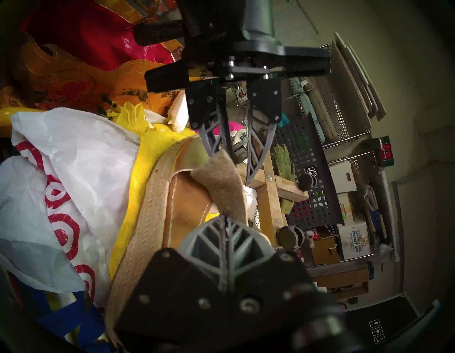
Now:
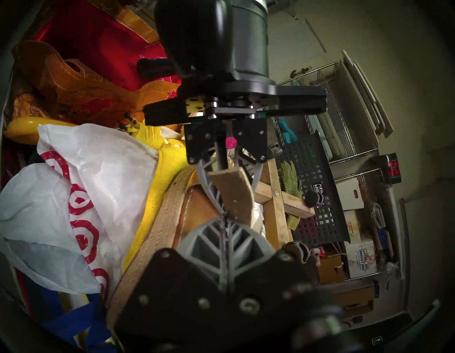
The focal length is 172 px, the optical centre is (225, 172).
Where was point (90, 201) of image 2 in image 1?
[66, 193]
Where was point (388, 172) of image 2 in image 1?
[380, 155]
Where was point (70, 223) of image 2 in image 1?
[48, 217]
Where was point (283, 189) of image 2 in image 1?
[276, 173]
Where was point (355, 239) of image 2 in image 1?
[348, 222]
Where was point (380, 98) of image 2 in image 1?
[372, 81]
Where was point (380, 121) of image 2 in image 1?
[373, 104]
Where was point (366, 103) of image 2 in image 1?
[359, 86]
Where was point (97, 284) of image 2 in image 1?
[81, 281]
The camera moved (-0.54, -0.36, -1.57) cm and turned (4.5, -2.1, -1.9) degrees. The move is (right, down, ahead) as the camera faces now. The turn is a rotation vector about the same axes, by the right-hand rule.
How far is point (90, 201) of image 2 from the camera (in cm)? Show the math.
Same point in image 1: (66, 193)
Lens distortion: too large to triangulate
Depth ≈ 14.4 cm
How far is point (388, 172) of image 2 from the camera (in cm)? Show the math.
Same point in image 1: (380, 155)
Lens distortion: too large to triangulate
Depth ≈ 150.3 cm
